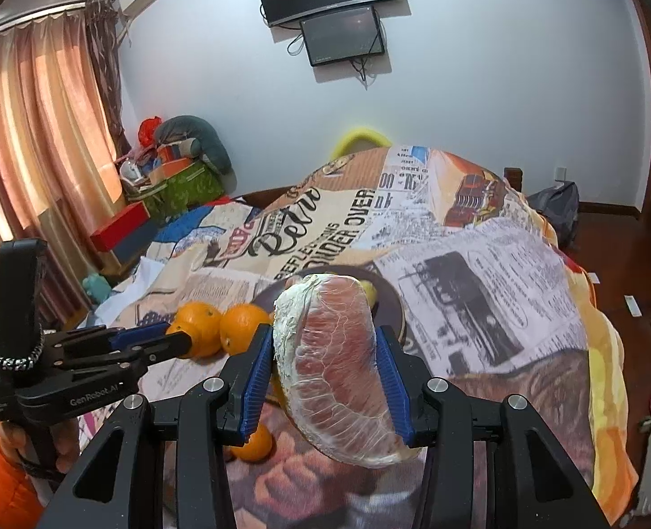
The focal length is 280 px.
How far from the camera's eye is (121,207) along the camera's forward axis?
58.05 inches

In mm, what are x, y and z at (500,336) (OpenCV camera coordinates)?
(185, 76, 244)

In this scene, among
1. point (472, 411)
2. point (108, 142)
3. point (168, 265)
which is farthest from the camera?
point (108, 142)

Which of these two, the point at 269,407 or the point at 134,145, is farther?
the point at 134,145

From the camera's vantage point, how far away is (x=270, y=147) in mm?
1594

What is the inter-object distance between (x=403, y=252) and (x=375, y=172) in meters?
0.333

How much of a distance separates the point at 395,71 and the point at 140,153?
5.716 feet

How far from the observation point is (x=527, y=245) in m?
0.329

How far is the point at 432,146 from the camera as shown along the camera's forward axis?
4.467 feet

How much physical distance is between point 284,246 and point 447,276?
11.36 inches

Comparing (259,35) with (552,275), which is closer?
(552,275)

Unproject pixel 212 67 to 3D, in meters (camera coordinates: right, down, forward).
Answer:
(-0.702, -1.238, 1.306)

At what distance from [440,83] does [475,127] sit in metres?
0.312

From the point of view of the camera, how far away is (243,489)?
15.9 cm

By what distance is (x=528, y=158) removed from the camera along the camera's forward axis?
1210 mm

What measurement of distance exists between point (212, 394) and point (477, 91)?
5.327ft

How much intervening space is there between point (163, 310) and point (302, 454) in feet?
1.168

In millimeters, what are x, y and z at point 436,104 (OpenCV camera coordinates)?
(588, -848, 1209)

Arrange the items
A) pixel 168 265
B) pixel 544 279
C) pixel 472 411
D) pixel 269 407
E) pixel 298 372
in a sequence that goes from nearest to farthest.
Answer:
pixel 472 411
pixel 298 372
pixel 269 407
pixel 544 279
pixel 168 265

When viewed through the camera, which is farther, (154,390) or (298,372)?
(154,390)

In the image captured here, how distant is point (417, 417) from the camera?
67 millimetres

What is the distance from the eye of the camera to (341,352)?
11.0 cm

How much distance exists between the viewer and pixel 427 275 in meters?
0.327
